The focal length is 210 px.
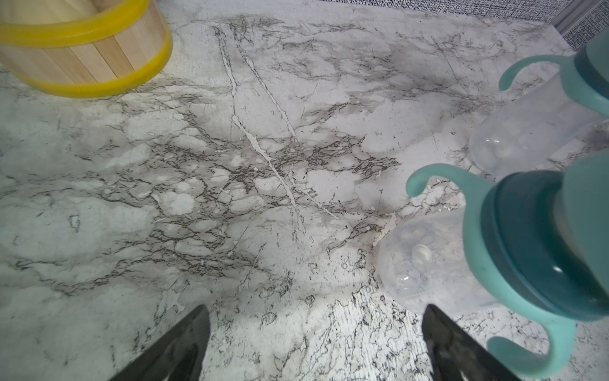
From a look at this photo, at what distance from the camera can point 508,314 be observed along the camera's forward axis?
219 millimetres

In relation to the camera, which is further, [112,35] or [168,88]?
[168,88]

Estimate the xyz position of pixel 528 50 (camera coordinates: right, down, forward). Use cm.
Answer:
(43.5, -26.9, 42.5)

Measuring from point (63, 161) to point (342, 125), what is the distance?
278 mm

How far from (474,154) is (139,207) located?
0.385 metres

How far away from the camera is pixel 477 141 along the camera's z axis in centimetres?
27.6

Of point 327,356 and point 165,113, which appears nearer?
point 327,356

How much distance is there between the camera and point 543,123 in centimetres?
21.7

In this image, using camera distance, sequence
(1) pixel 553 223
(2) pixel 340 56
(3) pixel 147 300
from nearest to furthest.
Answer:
(1) pixel 553 223 < (3) pixel 147 300 < (2) pixel 340 56

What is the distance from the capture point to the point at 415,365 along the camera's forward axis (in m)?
0.186

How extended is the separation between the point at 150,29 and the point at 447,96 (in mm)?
391

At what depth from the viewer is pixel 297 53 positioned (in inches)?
11.72

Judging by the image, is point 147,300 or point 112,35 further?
point 112,35

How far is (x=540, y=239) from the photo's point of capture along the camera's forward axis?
8.5 cm

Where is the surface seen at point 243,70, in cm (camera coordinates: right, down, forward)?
(-8.6, -14.5, 26.8)

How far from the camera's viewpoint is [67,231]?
0.569ft

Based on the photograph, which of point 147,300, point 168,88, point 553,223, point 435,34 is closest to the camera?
point 553,223

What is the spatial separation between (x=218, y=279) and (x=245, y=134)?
14.2cm

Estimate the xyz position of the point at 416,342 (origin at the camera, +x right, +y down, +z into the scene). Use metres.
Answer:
(0.096, 0.126, 0.193)

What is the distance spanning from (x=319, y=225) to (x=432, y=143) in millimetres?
192

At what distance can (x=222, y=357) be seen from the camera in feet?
0.535

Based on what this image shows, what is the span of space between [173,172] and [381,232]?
0.709ft

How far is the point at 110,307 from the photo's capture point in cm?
16.1
